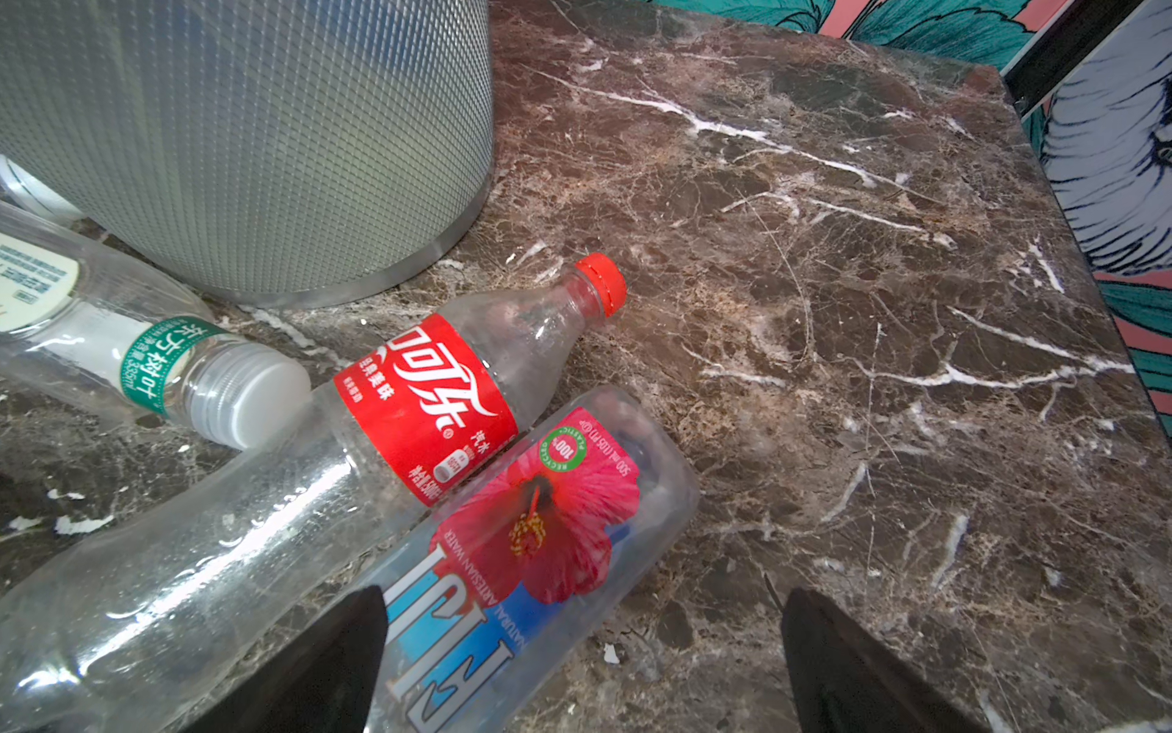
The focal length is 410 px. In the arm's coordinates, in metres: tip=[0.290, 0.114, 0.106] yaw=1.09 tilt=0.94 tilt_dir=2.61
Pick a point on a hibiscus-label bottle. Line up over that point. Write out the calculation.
Hibiscus-label bottle: pixel (539, 527)
Going straight down, the gripper lands at: (569, 611)
Gap right in the picture ≈ -0.010 m
Gap up in the picture ≈ 0.022 m
Picture right, in the arm's axes = (cos(yaw), sin(yaw)) = (cos(1.09), sin(1.09)) = (0.462, 0.887)
Picture up, in the arm's axes = (-sin(yaw), cos(yaw)) = (-0.887, 0.462)
Move = gap right · picture right + gap up · picture up = -0.010 · (0.462, 0.887) + 0.022 · (-0.887, 0.462) = (-0.024, 0.001) m
Target = tip + move = (0.290, 0.114) + (-0.024, 0.001) = (0.266, 0.115) m
Length of the move = √((-0.024)² + 0.001²) = 0.024 m
Lined up before the move (within 0.02 m)? 0.024 ≥ 0.02, so no
